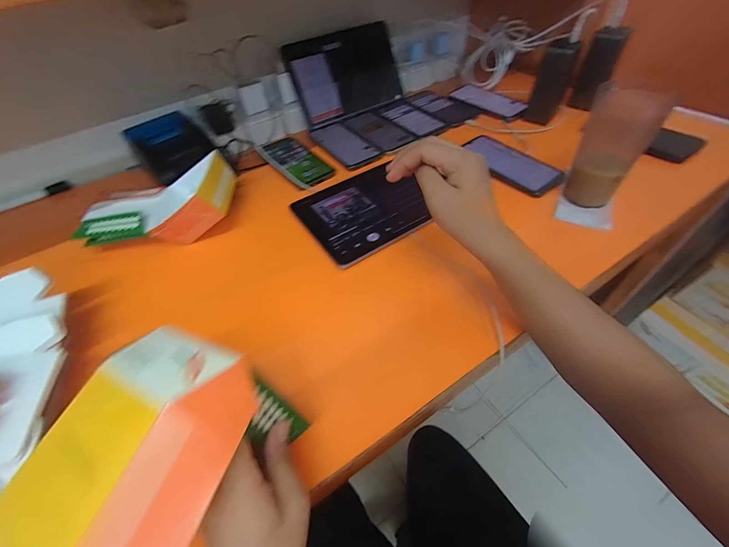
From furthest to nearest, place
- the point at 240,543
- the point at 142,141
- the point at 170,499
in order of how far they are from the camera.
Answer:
1. the point at 142,141
2. the point at 240,543
3. the point at 170,499

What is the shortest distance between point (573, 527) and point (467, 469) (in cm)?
50.8

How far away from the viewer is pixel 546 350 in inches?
12.66

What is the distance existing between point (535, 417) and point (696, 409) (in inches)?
33.53

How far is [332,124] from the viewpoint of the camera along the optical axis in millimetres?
658

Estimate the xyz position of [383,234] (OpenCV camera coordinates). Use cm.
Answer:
(2.8, -5.6, 44.9)

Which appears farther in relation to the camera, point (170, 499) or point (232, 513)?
point (232, 513)

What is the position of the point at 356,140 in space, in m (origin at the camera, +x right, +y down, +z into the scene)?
(-0.016, -0.263, 0.621)

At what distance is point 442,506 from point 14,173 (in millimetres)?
1011

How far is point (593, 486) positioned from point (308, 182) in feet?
3.652

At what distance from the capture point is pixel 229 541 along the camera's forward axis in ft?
0.632

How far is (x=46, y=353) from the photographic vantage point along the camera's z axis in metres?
0.320

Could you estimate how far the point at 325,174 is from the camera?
1.810 feet

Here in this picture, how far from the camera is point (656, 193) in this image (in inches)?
25.50

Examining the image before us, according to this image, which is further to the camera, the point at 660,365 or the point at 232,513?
the point at 660,365

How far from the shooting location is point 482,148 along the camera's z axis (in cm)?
55.9

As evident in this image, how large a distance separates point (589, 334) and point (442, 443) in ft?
1.706

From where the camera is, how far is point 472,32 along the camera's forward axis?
79.9 cm

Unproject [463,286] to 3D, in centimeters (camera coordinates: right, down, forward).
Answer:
(11.7, 1.5, 37.0)

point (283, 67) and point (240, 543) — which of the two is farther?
point (283, 67)

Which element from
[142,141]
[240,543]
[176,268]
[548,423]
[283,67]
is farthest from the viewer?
[548,423]

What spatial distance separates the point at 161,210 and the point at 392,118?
18.61 inches

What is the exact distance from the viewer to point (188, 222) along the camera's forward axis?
0.428 m
